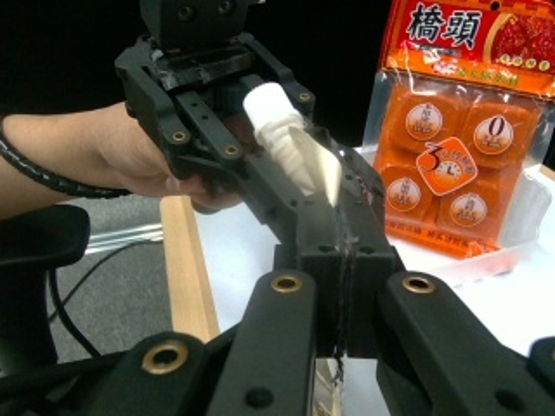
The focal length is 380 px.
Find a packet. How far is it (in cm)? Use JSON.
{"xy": [477, 77], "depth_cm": 36.7}
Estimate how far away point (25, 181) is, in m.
0.284
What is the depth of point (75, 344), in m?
1.062
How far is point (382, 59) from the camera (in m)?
0.395
